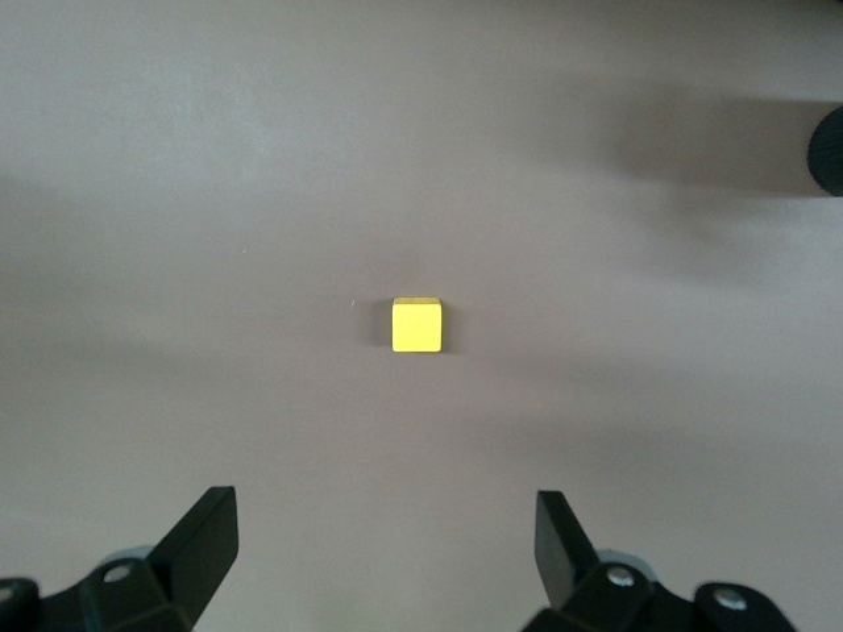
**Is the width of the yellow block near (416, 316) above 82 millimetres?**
no

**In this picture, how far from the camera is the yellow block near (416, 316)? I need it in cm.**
It's 51.8 centimetres away.

